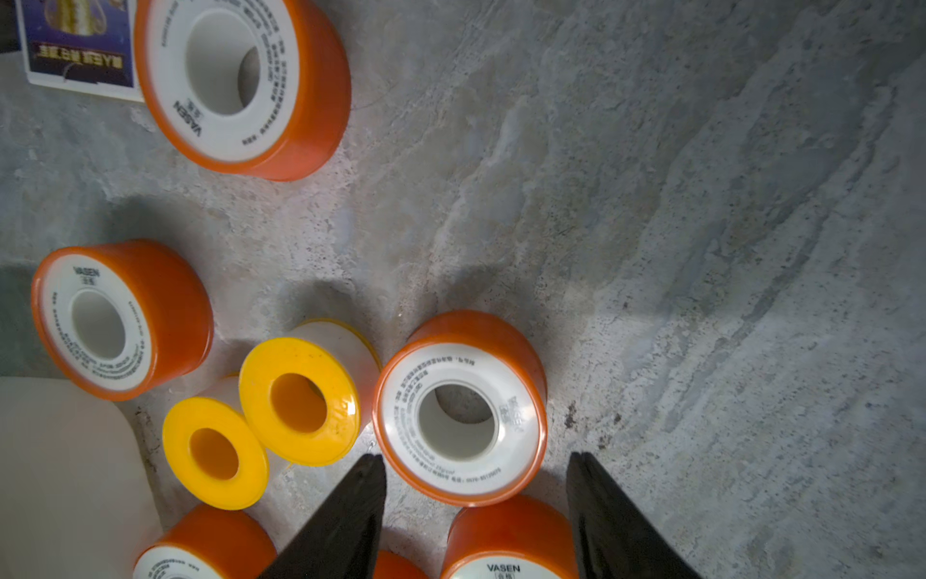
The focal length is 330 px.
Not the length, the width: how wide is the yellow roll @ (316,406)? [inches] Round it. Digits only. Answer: 2
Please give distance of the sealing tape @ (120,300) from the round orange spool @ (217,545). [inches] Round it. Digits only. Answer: 5
